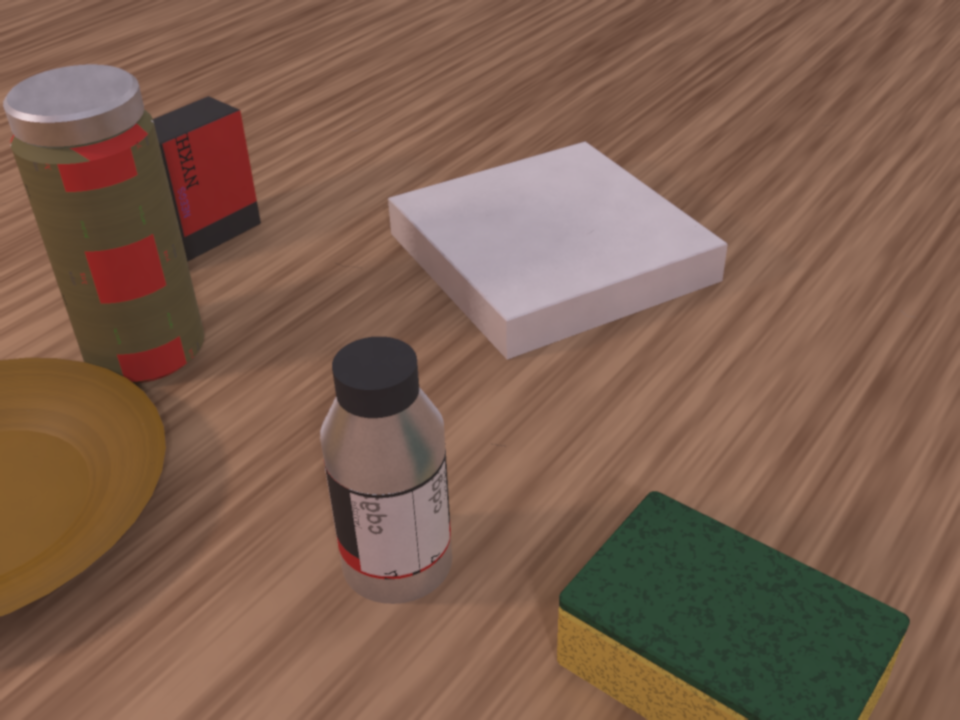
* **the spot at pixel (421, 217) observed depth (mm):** 591
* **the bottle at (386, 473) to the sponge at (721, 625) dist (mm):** 126
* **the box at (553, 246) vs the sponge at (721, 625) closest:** sponge
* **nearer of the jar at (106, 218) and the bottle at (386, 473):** bottle
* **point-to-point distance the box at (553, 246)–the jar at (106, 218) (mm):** 231
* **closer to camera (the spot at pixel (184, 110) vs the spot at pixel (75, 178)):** spot at pixel (75, 178)
